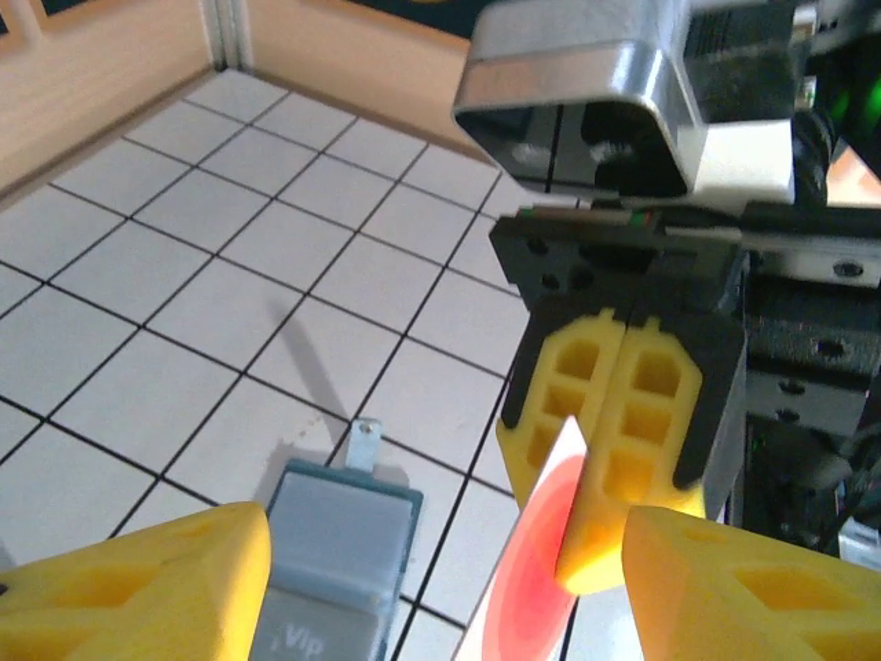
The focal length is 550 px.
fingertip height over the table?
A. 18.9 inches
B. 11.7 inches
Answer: B
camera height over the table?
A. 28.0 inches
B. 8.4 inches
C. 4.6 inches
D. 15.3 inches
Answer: D
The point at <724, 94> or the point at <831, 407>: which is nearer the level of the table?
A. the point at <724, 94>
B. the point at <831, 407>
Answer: B
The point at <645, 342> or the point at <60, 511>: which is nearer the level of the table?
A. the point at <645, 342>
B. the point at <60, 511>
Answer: B
